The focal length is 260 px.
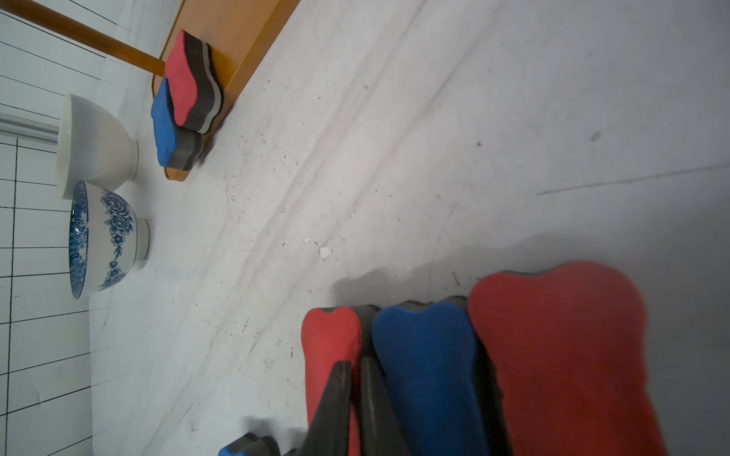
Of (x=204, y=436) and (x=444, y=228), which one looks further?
(x=204, y=436)

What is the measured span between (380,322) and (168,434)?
30.2cm

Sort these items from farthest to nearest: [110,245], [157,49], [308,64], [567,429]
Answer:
[157,49]
[110,245]
[308,64]
[567,429]

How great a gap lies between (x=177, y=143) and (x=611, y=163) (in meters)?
0.251

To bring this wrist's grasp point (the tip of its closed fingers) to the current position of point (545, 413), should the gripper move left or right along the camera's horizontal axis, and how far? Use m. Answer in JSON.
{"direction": "right", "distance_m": 0.042}

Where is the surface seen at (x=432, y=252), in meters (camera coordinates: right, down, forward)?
(0.031, 0.009, 0.104)

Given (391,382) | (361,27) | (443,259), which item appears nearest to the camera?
(391,382)

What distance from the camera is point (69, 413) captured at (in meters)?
0.482

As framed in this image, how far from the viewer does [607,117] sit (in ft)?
0.246

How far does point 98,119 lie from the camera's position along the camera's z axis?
11.95 inches

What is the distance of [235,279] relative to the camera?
0.623 ft

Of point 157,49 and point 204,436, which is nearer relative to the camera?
point 204,436

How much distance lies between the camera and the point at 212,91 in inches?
7.37

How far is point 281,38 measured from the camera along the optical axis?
0.552ft

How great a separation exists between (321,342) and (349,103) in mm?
107

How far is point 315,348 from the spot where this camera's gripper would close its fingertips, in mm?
18

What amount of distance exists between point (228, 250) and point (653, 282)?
0.221 metres

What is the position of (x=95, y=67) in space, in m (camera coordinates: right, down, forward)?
(-0.531, -0.306, 0.520)

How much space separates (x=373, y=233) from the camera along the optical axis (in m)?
0.121

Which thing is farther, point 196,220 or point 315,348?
point 196,220

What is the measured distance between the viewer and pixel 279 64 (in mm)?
168

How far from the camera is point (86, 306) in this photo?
55.2 cm

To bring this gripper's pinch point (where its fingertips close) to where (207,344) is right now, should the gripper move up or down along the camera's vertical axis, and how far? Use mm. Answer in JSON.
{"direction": "down", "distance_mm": 40}

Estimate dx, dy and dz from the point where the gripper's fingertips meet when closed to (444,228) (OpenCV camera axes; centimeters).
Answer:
(3.5, -5.1, 0.6)

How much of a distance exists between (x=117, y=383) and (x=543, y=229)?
54.0 cm

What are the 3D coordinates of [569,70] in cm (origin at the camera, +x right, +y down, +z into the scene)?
(6.7, -4.7, 8.0)

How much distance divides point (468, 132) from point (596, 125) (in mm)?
36
